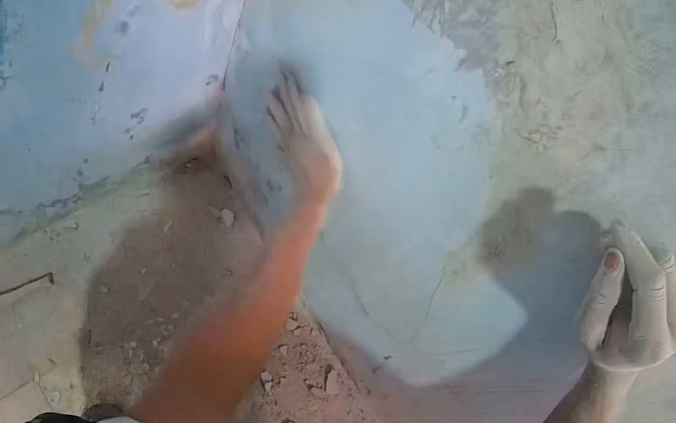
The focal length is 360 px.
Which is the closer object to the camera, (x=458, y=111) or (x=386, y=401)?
(x=458, y=111)

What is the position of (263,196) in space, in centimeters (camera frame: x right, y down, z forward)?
(-13.7, -2.7, 65.3)

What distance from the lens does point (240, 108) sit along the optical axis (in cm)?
58.8

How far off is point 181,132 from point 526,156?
1.987ft

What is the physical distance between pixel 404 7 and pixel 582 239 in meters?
0.249

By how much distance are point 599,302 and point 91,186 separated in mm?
796

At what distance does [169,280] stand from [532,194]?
0.648 metres

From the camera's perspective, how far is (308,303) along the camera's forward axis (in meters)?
0.705

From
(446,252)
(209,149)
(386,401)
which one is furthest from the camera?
(209,149)

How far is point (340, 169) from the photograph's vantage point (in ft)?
1.379

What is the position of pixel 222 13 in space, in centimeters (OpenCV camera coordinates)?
(-16.9, -28.2, 44.2)

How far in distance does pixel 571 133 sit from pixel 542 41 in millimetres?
71

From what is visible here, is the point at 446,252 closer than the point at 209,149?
Yes

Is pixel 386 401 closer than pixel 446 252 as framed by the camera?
No

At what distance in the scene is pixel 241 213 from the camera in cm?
74.1

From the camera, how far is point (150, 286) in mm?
637

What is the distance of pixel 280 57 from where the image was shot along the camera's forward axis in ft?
1.406

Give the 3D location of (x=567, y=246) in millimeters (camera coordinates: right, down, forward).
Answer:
(190, 29, 254)

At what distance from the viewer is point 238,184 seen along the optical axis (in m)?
0.718

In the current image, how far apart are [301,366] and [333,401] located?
102mm

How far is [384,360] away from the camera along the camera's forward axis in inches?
22.18

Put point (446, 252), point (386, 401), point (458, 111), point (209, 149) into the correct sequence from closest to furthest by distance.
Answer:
point (458, 111) < point (446, 252) < point (386, 401) < point (209, 149)

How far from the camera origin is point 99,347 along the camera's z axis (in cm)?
53.0
